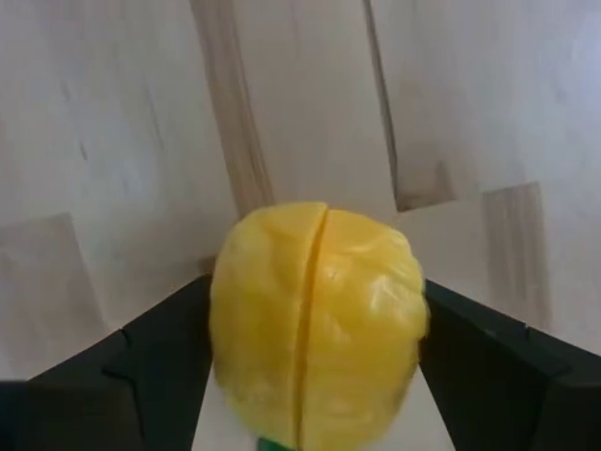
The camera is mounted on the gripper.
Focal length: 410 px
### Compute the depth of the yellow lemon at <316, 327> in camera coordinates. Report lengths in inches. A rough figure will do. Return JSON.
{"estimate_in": 3}

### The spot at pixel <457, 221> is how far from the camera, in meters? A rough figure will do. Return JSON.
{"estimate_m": 0.12}

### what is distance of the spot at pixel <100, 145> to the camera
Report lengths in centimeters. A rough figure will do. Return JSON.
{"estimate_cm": 10}

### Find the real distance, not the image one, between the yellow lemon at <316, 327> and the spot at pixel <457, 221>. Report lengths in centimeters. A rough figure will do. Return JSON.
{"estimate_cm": 6}

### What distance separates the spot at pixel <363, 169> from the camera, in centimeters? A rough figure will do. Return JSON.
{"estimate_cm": 11}

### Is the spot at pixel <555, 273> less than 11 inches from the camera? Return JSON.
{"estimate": true}

